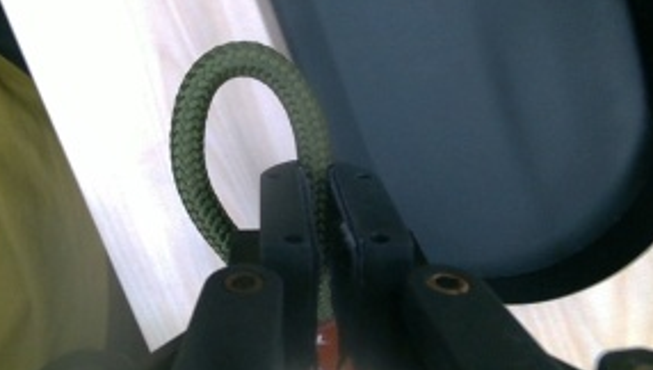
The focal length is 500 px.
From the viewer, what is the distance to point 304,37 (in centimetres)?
23.8

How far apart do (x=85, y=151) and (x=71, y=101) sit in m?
0.03

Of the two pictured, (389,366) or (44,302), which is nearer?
(389,366)

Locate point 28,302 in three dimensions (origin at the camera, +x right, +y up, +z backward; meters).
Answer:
(-0.197, -0.078, -0.309)

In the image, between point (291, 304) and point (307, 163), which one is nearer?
point (291, 304)

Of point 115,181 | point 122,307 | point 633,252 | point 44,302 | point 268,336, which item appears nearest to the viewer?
point 268,336

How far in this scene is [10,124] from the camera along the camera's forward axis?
0.29m

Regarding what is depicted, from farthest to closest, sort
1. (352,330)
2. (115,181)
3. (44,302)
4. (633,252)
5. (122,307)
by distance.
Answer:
(122,307) > (44,302) > (115,181) > (633,252) > (352,330)

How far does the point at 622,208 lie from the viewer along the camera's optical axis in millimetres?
254

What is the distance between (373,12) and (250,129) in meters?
0.08

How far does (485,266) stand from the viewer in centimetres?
26.3

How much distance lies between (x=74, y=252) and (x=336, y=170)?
273 millimetres

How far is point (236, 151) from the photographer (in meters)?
0.25

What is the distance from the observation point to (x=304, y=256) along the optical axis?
78 mm

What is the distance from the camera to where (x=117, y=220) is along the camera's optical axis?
0.851ft

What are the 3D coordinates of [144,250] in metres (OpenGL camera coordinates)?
(-0.099, -0.036, -0.263)

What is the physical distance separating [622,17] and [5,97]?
1.119ft

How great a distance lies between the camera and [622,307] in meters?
0.27

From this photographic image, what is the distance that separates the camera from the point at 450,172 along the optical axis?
25.3cm

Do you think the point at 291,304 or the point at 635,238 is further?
the point at 635,238

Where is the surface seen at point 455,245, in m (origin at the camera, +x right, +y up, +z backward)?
(0.064, -0.031, -0.261)

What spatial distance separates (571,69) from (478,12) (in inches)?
1.99

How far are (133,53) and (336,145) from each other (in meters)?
0.11
